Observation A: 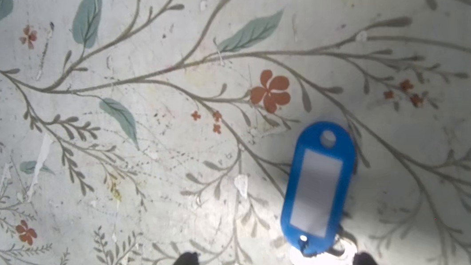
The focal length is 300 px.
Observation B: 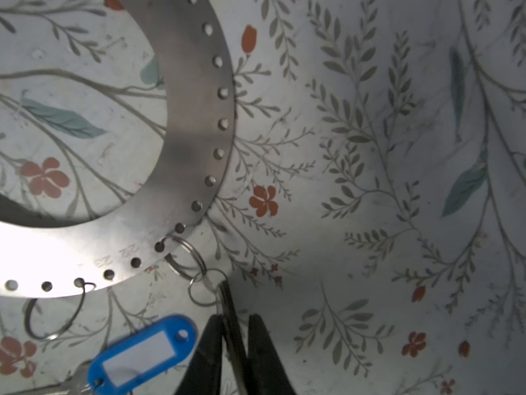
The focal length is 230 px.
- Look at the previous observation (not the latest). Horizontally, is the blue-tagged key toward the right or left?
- Right.
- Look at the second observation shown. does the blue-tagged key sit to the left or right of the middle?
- Left.
